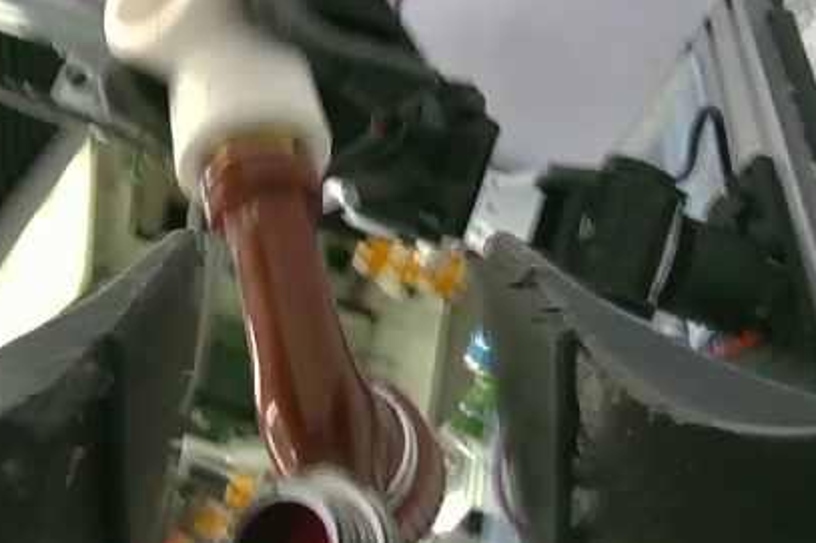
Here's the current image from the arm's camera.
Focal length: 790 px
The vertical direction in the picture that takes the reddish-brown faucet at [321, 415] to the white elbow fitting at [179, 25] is up.
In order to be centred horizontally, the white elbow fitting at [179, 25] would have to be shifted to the right.
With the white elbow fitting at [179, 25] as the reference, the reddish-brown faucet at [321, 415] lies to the right in the picture.
